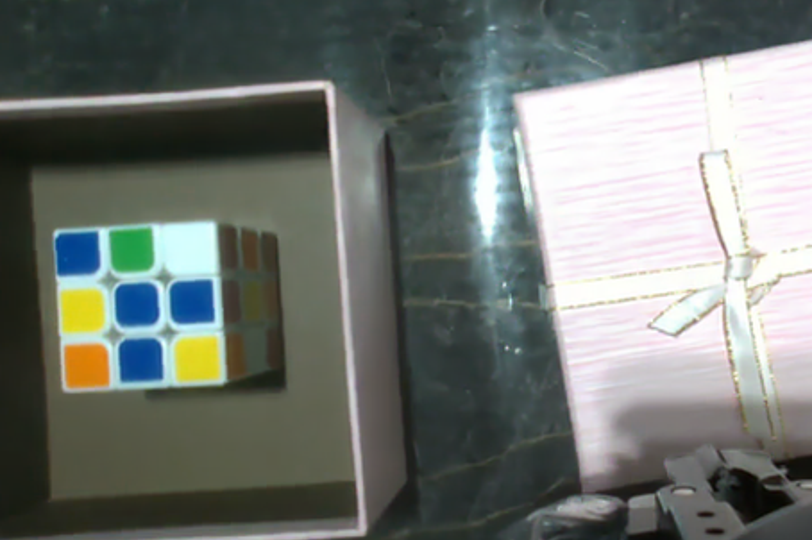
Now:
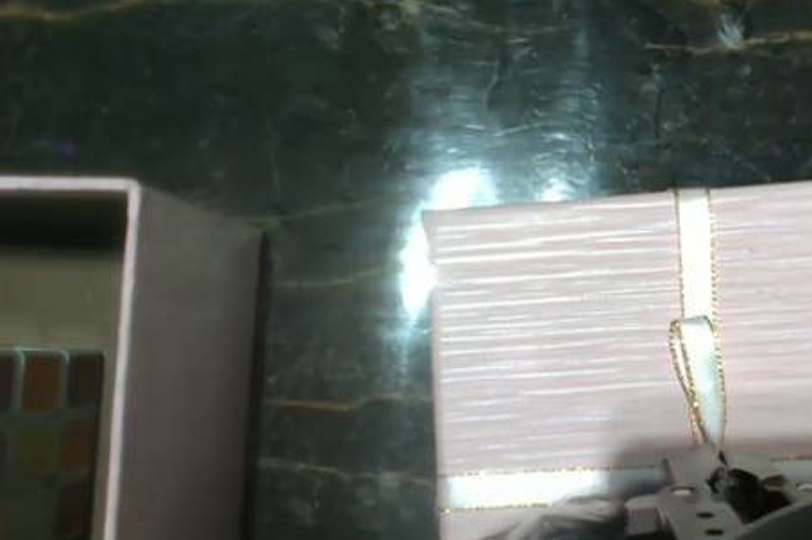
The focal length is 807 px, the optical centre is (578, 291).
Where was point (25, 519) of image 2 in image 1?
[254, 347]
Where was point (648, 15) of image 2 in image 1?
out of view
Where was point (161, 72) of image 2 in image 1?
[288, 12]
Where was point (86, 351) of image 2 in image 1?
[271, 230]
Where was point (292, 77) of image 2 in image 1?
[390, 6]
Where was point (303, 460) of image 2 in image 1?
[437, 297]
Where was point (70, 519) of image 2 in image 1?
[274, 354]
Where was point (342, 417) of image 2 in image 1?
[462, 263]
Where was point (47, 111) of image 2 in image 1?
[203, 51]
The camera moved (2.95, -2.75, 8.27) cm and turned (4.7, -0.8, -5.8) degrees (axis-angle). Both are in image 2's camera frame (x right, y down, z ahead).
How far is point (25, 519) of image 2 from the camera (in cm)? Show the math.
Match in image 1: (254, 347)
Lens distortion: small
With the camera's turn undone = (254, 347) rotated by (-4.7, 0.8, 5.8) degrees = (257, 381)
Shift in x = 257 - 25 = 232 px
Pixels from centre = 257 - 578 = -321 px
Depth = (focal length · move right - pixels from centre · move ahead) / shift = (807 · 2.95 - (-321) · 8.27) / 232 = (2380.65 - (-2654.67)) / 232 = 5035.32 / 232 = 21.7 cm
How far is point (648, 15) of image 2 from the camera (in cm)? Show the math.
Match in image 1: out of view, so can't triangulate
Estimated depth ≈ 25.6 cm
